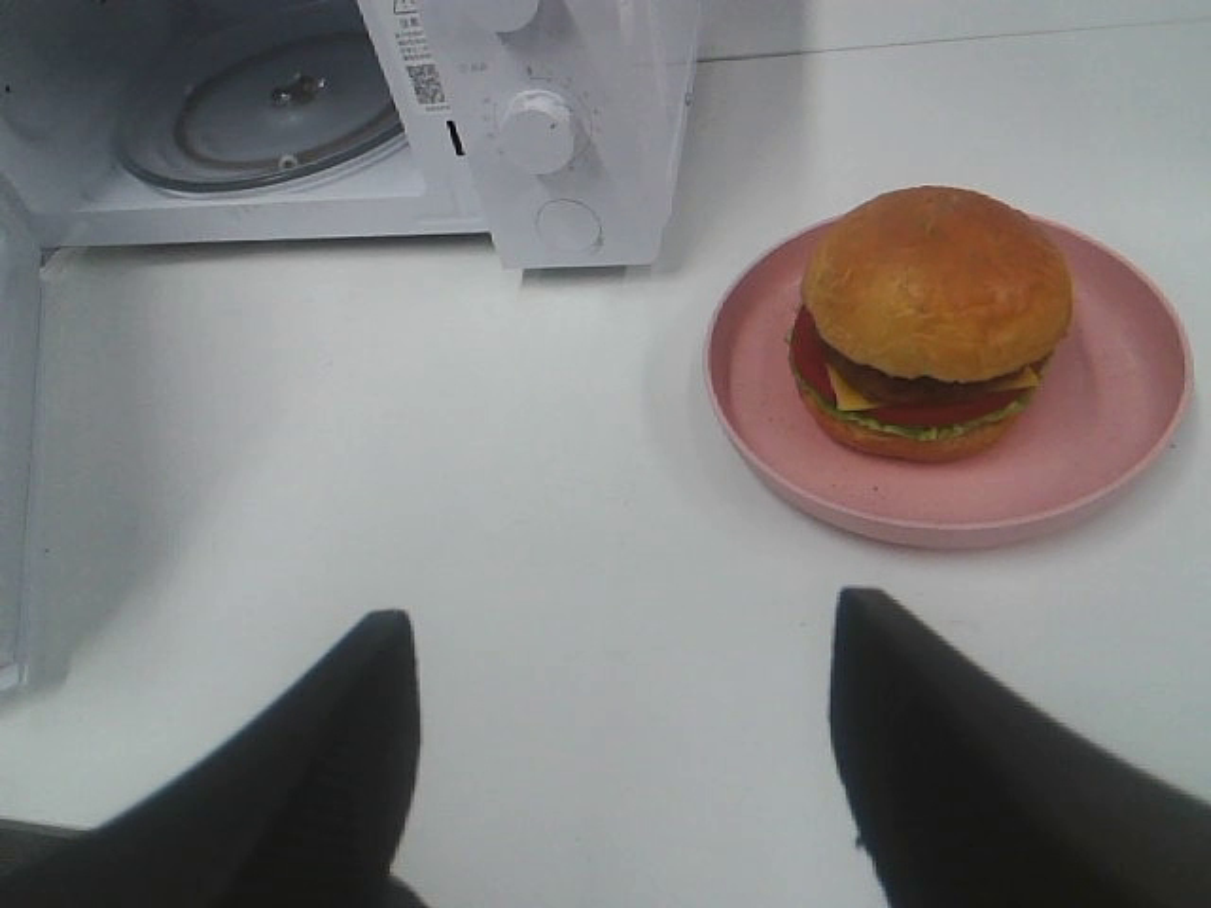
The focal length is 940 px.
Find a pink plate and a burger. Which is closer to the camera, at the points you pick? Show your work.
Pink plate: at (1107, 407), depth ≈ 41.8 cm
Burger: at (935, 313), depth ≈ 36.0 cm
Depths: 36.0 < 41.8
Closer: burger
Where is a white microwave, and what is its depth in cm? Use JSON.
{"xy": [165, 122], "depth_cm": 62.6}
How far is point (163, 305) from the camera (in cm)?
59.0
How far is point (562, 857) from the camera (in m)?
0.344
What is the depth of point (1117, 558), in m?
0.384
